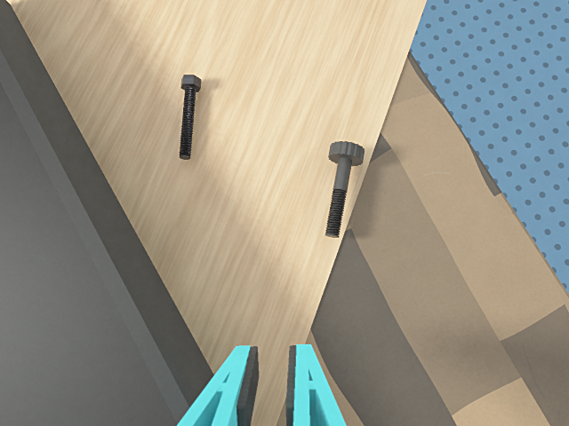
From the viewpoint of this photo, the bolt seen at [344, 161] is 7 in away.
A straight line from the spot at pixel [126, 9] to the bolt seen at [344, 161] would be 5 in long.
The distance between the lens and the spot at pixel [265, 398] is 6 in.
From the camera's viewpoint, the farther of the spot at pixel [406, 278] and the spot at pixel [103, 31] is the spot at pixel [103, 31].
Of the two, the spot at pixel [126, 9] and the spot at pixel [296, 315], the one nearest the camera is the spot at pixel [296, 315].
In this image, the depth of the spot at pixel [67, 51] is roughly 8 in.
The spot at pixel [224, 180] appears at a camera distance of 7 in.
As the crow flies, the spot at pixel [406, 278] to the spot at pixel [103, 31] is 7 in.
